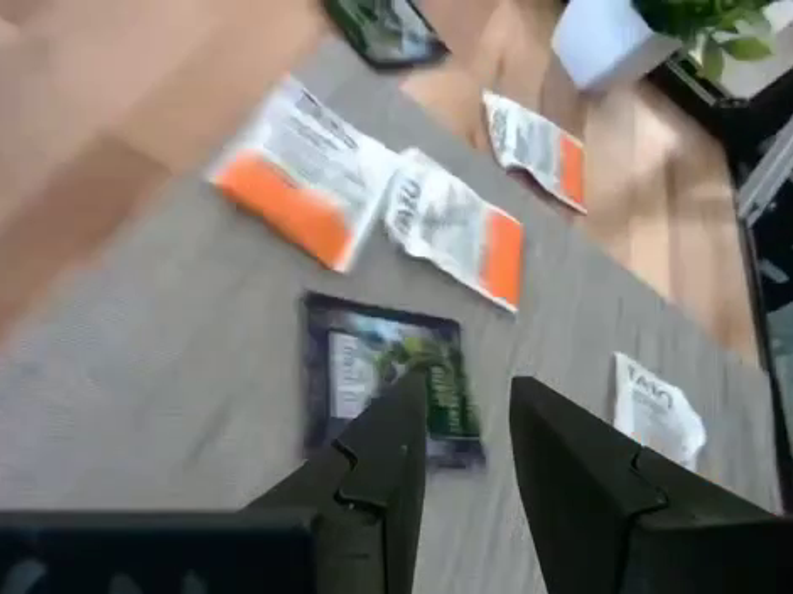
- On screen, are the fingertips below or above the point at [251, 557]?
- Above.
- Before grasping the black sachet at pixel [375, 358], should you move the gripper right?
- No.
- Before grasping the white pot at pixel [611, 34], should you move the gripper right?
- Yes.
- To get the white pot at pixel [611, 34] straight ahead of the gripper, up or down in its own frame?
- Up.
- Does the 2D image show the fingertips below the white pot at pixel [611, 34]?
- Yes.
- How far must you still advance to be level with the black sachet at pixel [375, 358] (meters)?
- 0.100 m.
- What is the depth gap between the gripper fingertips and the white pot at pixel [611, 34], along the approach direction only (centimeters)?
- 34.6 cm.
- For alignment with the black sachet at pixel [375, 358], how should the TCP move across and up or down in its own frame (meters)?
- Left: 0.032 m, then down: 0.037 m.
